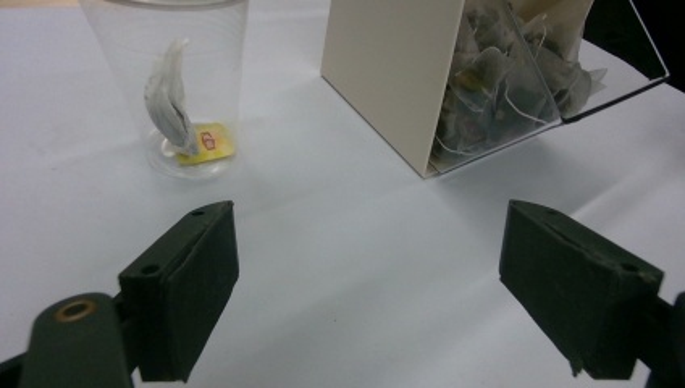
From where the camera stands, is pixel (525,178) or pixel (338,246) closer?
pixel (338,246)
Pick the nearer of pixel (603,207) and the white table at (340,243). Write absent for anything that's not in the picture.
the white table at (340,243)
Locate the cup with one point. Write absent for anything that's not in the picture.
(173,73)
